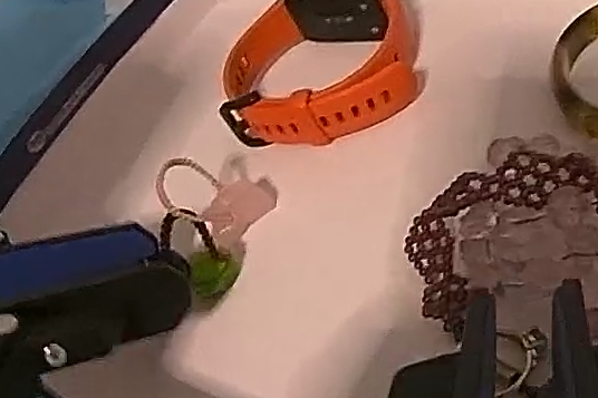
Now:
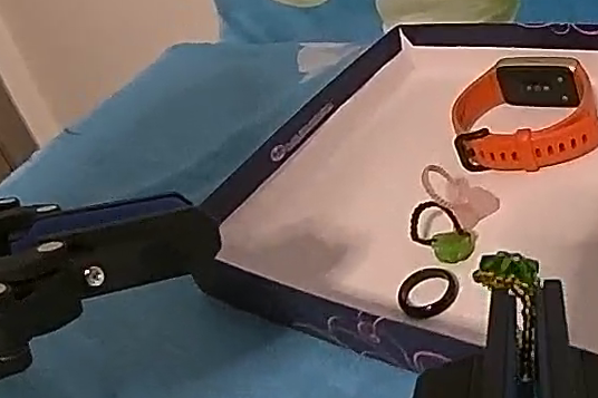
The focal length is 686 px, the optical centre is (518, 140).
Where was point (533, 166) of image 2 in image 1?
[323, 139]
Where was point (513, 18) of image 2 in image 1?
out of view
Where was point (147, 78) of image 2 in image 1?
out of view
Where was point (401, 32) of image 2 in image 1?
out of view
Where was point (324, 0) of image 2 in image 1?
out of view
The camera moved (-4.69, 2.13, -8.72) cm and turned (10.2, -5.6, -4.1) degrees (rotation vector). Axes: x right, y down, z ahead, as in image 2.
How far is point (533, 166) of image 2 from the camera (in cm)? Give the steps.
Match in image 1: (323, 139)
Lens distortion: small
Without the rotation = (323, 139) rotated by (-10.2, 5.6, 4.1) degrees = (388, 249)
Shift in x = 388 − 533 = -145 px
Pixels from centre = 388 − 518 = -130 px
Depth = (focal length × move right − pixels from centre × move ahead) / shift = (686 × (-4.69) − (-130) × (-8.72)) / (-145) = (-3217.34 − 1133.6) / (-145) = -4350.94 / (-145) = 30.0 cm
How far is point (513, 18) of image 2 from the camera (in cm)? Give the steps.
Match in image 1: out of view, so can't triangulate
Depth by eye ≈ 43.5 cm
